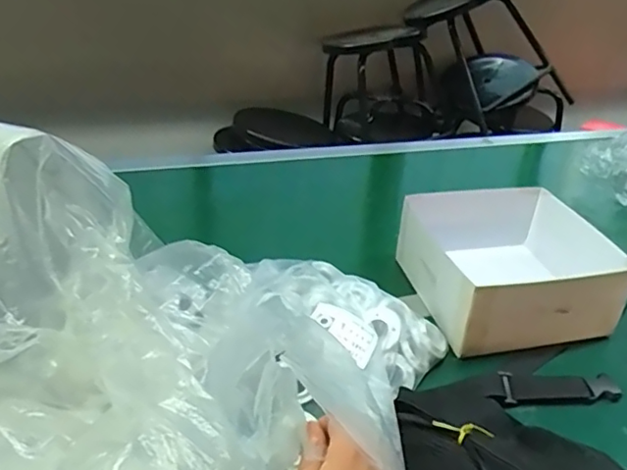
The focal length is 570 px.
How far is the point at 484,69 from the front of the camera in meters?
1.927

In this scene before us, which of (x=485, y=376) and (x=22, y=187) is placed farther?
(x=485, y=376)

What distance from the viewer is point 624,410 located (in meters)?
0.545

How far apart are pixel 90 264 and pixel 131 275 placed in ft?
0.228

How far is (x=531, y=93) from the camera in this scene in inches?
71.33

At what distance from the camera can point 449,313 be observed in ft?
1.983

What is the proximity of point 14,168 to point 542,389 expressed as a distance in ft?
1.693

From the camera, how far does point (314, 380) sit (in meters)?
0.391

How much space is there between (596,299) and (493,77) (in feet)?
4.842

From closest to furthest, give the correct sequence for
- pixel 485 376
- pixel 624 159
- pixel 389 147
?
1. pixel 485 376
2. pixel 624 159
3. pixel 389 147

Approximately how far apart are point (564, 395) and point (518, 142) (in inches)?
30.80

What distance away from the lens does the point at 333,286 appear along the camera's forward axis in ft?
1.995

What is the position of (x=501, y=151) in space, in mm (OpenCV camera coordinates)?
(412, -180, 1206)

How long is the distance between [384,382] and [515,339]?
6.66 inches

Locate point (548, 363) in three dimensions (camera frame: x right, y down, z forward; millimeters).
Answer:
(251, 137, 584)

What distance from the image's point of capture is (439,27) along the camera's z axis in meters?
1.773

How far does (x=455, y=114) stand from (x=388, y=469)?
1.846 meters

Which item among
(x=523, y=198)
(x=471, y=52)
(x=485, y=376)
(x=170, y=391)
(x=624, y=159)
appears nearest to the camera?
(x=170, y=391)

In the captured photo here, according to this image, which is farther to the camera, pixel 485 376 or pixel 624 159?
pixel 624 159

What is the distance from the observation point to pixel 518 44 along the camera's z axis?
6.836ft

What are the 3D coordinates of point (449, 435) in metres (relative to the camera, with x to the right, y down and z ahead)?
(0.109, 0.158, 0.438)

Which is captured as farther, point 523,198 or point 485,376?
point 523,198

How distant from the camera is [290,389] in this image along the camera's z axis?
388 mm
